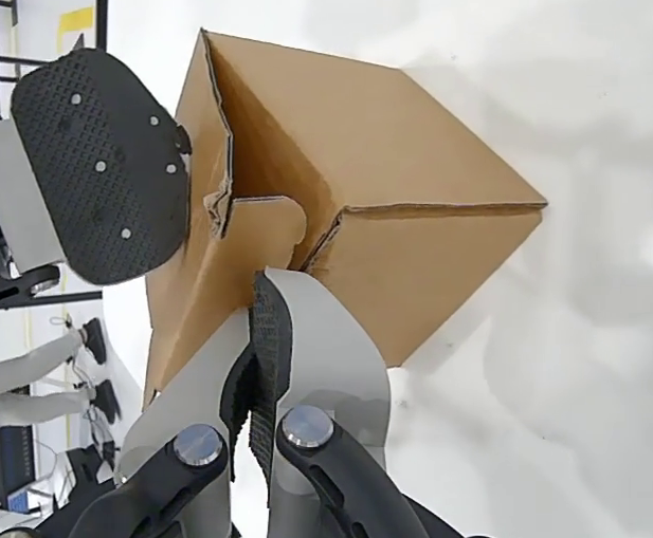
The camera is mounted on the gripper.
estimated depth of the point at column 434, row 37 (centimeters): 17.9
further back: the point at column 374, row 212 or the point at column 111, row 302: point at column 111, row 302
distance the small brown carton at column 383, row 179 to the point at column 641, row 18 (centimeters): 7.6
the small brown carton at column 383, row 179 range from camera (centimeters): 12.6
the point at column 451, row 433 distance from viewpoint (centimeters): 18.5
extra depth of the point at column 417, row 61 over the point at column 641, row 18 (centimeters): 5.4
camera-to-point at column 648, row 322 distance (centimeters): 13.4
